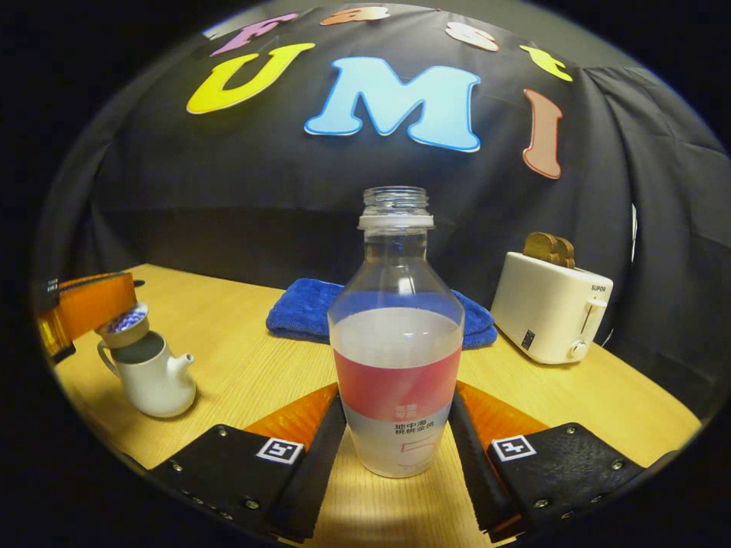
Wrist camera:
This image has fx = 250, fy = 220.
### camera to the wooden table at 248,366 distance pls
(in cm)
Approximately 22.7 centimeters

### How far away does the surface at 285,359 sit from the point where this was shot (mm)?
Approximately 253 millimeters

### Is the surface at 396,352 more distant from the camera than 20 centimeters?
Nope

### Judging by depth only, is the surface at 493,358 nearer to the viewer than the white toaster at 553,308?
Nope

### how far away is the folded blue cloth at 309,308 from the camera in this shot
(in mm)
Approximately 334 millimeters

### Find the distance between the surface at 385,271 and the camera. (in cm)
Approximately 9.9 centimeters

